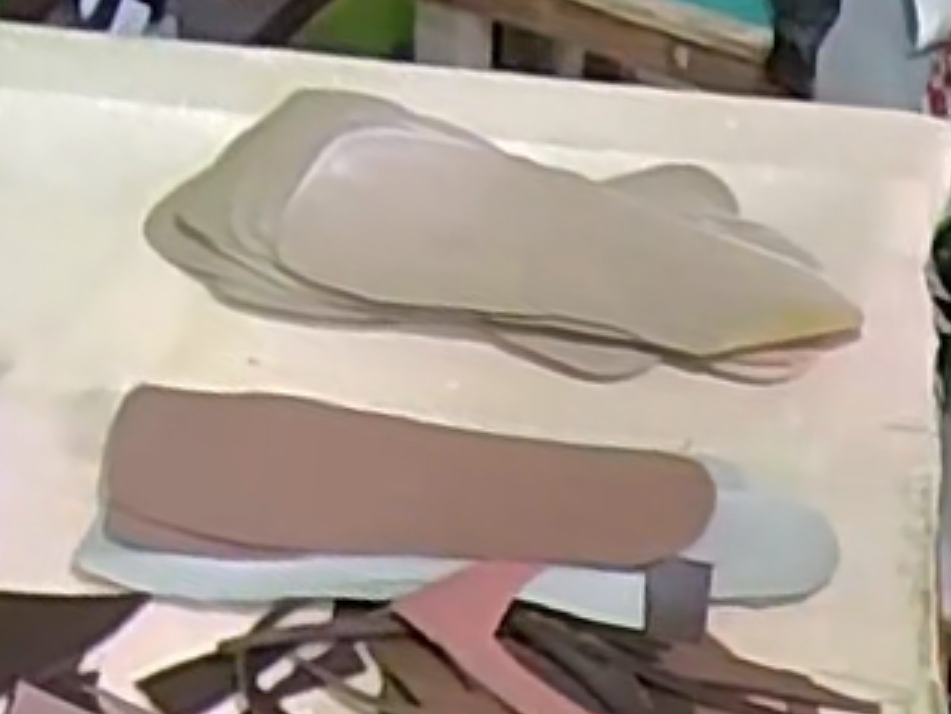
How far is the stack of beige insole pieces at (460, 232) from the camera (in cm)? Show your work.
Opposite edges: (165, 195), (863, 327)
Physical span: about 33.6 cm
Apparent span = sqrt((863 - 165)^2 + (327 - 195)^2) = 710 px
Focal length: about 1820 px
Distance from the camera = focal length * physical span / apparent span = 1820 * 33.6 / 710 = 86.1 cm
